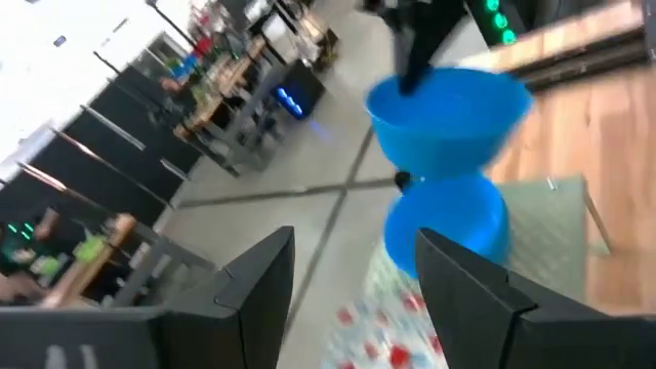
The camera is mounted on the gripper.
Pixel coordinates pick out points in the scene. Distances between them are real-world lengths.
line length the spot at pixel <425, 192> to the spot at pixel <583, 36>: 20 in
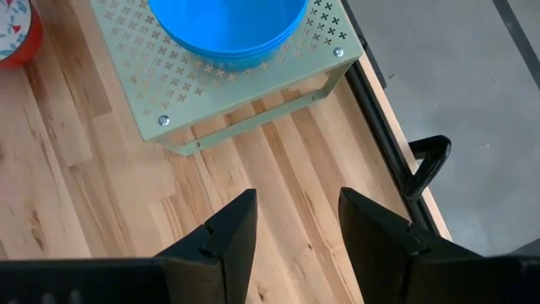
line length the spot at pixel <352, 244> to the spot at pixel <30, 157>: 17 in
